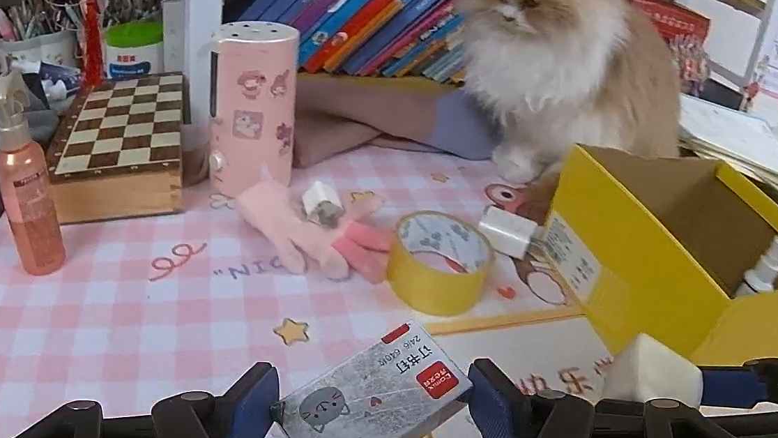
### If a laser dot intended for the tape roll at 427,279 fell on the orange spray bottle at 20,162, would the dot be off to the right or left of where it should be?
left

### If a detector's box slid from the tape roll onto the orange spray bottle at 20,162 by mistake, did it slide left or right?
left

